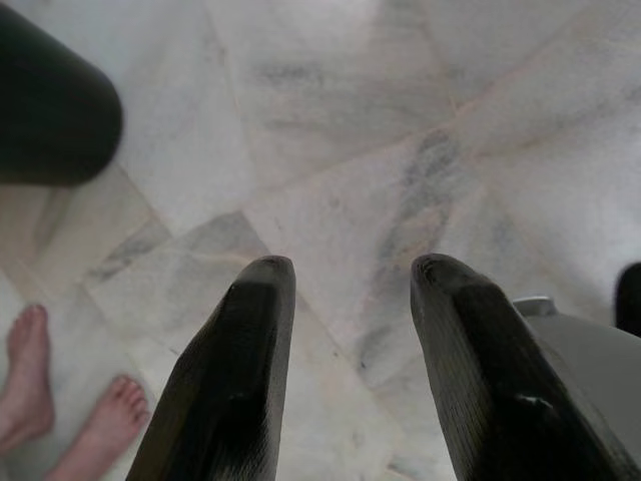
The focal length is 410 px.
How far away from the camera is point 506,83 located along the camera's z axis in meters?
0.589

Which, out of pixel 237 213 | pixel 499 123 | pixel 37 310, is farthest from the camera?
pixel 37 310

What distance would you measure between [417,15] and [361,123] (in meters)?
0.182

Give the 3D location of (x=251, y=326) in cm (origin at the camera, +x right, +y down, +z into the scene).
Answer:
(-1.2, 1.4, 6.5)

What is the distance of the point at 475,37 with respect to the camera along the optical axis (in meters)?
0.596

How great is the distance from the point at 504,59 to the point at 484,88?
50 mm

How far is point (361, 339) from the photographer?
635mm

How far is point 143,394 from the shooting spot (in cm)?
71.8

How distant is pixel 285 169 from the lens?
0.653 metres

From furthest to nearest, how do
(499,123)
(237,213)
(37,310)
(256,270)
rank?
(37,310)
(237,213)
(499,123)
(256,270)

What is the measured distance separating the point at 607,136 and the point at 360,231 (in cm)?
37.5

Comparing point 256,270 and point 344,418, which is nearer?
point 256,270

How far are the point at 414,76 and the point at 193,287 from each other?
496 millimetres

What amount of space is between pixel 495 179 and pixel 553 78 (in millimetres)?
165

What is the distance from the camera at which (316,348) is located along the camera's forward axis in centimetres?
64.8

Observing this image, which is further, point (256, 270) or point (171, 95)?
point (171, 95)

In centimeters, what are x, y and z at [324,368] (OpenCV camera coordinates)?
(-0.1, 20.9, 64.7)

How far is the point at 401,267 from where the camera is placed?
619 mm

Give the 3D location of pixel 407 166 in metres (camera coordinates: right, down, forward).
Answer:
(0.125, -0.109, 0.615)

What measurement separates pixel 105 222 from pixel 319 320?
447 mm

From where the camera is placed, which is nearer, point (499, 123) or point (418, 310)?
point (418, 310)

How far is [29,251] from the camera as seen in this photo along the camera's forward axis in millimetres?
804

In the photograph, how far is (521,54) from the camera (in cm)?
58.5
